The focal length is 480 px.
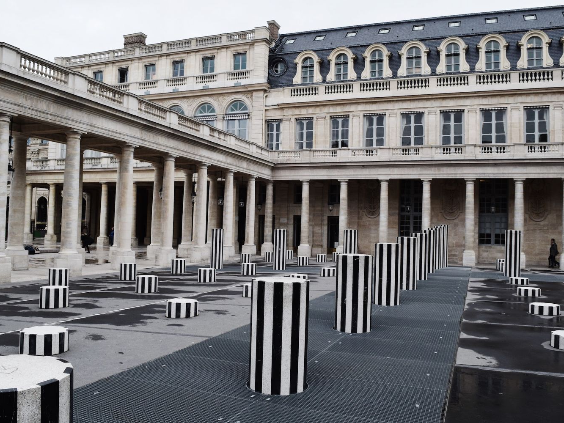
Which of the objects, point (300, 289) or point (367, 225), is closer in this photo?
point (300, 289)

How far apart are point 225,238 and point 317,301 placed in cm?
1823

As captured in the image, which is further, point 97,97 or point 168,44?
point 168,44

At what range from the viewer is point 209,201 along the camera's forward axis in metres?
33.8

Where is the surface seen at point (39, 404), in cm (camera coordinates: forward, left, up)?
(328, 166, -132)

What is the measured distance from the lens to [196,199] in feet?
96.2

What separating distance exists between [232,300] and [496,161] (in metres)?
24.6

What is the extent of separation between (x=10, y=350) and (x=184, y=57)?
36775 mm

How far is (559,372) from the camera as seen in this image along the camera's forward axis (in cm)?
728

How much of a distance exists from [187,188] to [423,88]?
1855 cm

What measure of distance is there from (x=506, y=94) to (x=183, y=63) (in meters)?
25.7

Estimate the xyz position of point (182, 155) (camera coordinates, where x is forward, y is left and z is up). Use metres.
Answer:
(25.90, 5.37, 3.04)

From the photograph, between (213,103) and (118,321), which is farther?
(213,103)

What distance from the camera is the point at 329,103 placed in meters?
37.6

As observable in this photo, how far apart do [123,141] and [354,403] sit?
18.7m

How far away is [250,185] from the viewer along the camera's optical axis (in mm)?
33903

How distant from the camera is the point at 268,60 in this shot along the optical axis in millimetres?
40217

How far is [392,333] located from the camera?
9.89 m

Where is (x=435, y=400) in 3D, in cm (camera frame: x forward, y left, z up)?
(597, -190, -235)

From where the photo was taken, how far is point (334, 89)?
3754 cm

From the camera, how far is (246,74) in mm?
38996

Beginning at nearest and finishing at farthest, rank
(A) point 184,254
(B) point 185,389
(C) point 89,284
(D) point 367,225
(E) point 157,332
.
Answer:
(B) point 185,389
(E) point 157,332
(C) point 89,284
(A) point 184,254
(D) point 367,225

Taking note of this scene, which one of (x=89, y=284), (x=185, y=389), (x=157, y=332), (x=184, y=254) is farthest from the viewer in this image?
(x=184, y=254)
